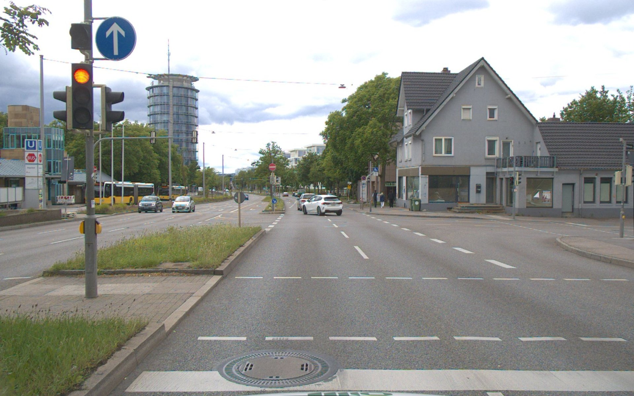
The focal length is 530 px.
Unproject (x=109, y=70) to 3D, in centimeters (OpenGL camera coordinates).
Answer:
(-300, 167, -752)

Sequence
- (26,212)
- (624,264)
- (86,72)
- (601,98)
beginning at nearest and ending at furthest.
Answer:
(86,72) → (624,264) → (26,212) → (601,98)

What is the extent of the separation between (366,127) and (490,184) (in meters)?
18.7

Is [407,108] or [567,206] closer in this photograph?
[567,206]

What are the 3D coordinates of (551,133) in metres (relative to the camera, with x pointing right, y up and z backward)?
(18.30, 4.69, -42.59)

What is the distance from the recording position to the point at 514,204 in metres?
37.2

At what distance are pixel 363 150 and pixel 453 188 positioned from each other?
43.0 ft

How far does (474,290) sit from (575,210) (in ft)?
117

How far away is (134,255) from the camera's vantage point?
10662mm

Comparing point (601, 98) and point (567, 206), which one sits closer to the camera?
point (567, 206)

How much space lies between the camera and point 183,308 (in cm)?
688

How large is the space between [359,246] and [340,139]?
46.4 m

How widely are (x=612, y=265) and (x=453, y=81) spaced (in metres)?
38.3

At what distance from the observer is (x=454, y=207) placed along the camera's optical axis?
44.0 meters

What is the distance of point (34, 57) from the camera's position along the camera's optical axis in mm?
3551

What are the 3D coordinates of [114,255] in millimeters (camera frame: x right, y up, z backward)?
(-4197, -1164, -10776)

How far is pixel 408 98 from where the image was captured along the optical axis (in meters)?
47.2

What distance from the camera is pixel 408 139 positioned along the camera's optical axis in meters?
49.4

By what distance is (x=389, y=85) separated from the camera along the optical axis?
6189cm

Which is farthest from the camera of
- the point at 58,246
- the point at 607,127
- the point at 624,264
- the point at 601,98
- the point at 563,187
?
the point at 601,98

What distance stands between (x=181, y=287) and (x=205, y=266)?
4.85ft

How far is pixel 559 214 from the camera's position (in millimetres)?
40123

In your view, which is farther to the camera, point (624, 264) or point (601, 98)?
point (601, 98)
